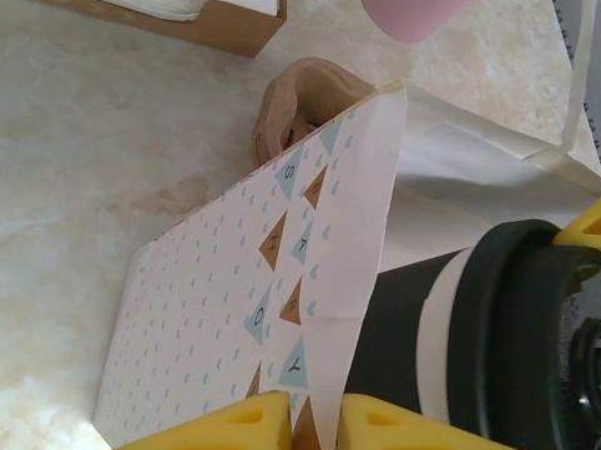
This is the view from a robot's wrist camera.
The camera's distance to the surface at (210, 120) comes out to 0.39 metres.
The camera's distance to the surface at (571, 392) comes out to 0.11 metres.
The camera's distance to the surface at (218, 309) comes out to 0.16 metres.
